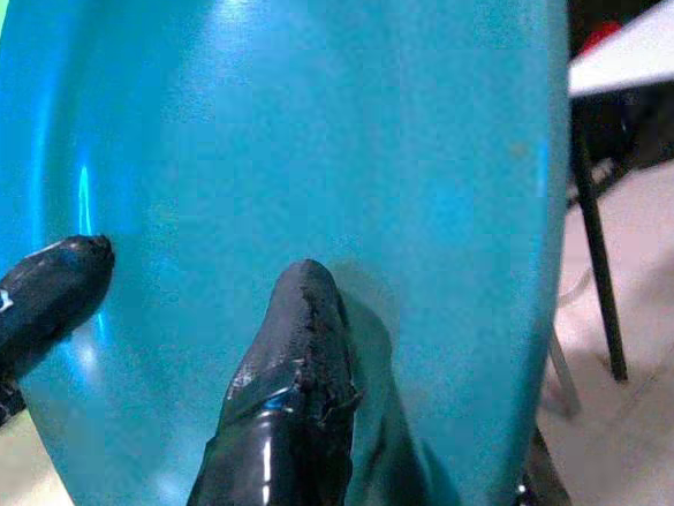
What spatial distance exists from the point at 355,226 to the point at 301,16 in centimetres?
5.3

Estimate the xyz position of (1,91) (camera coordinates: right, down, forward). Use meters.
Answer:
(-0.127, -0.061, 0.172)

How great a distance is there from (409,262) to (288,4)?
72mm

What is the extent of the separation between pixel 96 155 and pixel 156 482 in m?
0.120

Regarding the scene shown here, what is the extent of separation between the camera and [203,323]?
14.0 cm

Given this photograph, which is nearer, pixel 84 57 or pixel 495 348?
pixel 495 348

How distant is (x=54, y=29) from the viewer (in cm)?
16.3

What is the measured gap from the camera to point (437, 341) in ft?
0.259

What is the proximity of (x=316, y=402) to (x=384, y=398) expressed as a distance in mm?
26

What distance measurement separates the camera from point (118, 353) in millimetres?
165

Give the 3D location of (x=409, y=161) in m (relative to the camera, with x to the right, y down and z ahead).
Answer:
(0.014, -0.018, 0.091)

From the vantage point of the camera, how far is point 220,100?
0.425 feet

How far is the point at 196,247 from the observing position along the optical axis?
5.55 inches

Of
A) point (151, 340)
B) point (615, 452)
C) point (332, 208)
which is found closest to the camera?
point (332, 208)

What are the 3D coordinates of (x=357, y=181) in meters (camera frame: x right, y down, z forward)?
(0.005, -0.016, 0.103)

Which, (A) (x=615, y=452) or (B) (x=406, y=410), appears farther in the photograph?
(A) (x=615, y=452)

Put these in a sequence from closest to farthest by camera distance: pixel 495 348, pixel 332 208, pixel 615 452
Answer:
pixel 495 348 < pixel 332 208 < pixel 615 452

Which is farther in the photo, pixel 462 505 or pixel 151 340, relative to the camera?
pixel 151 340

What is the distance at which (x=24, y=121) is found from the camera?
0.177 m

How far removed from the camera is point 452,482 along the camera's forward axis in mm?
70

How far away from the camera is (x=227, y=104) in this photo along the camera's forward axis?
0.128m

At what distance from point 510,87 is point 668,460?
3.343 ft
